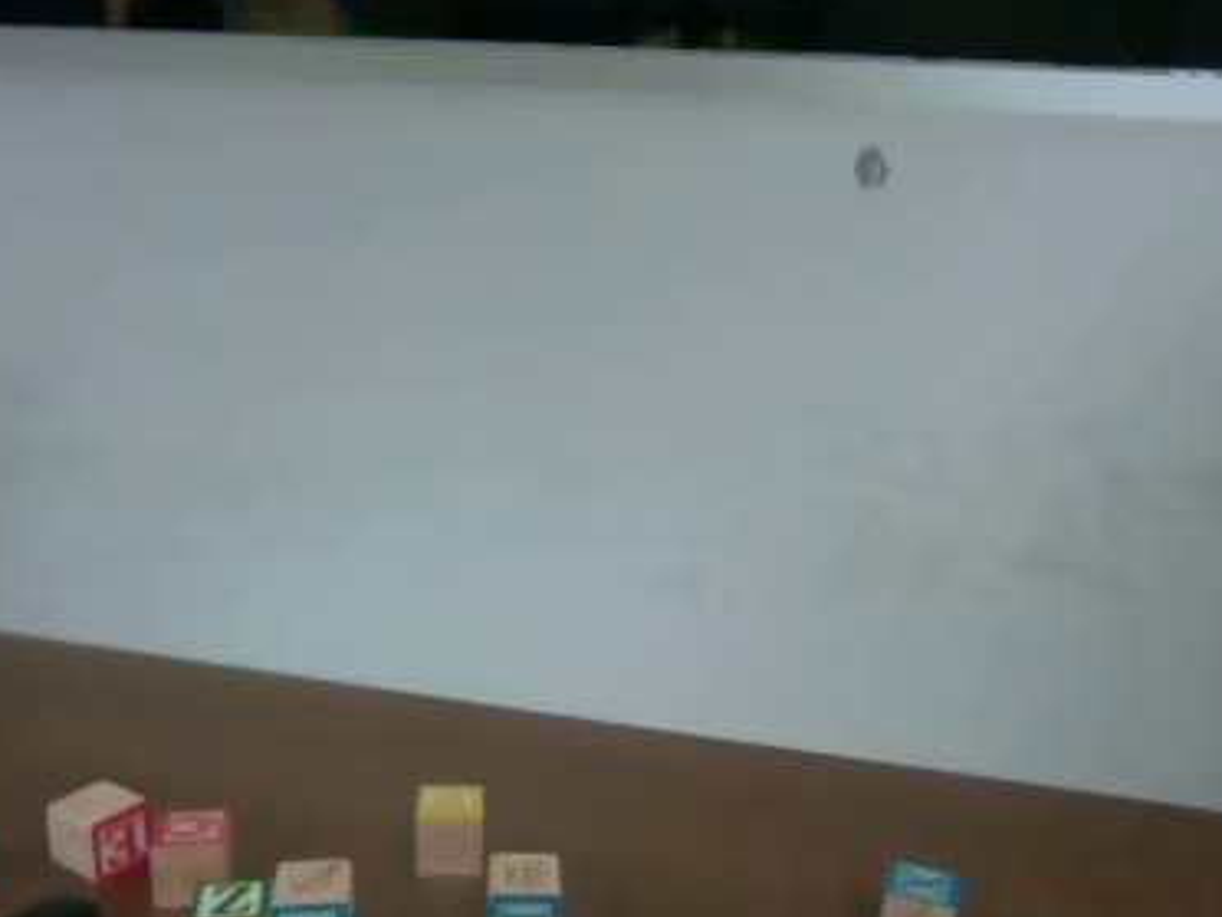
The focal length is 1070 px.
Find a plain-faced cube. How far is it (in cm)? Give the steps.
Position in the image: (100, 816)
Opposite edges: (47, 833), (146, 833)
Size in pixels = 146 - 47 = 99 px
Real size ≈ 4.2 cm
Depth = focal length · real size / size in pixels = 1070 · 4.2 / 99 = 45.4 cm
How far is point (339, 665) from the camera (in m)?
0.703
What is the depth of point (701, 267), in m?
0.589
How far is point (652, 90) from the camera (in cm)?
56.8
